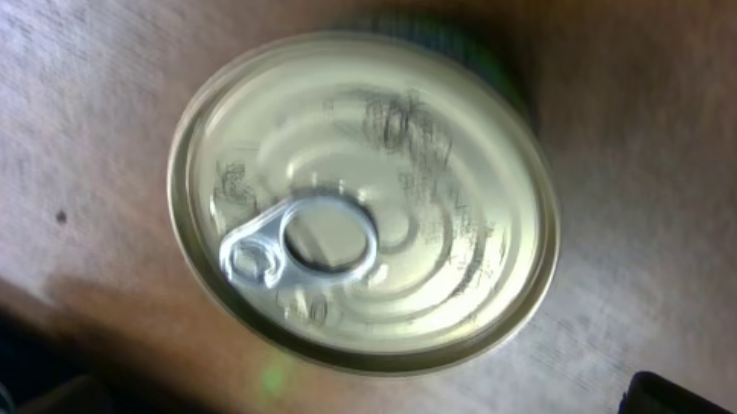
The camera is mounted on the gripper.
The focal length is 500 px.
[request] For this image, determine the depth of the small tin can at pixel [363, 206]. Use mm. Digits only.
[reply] 91
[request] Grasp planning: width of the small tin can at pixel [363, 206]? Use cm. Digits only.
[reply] 7.2
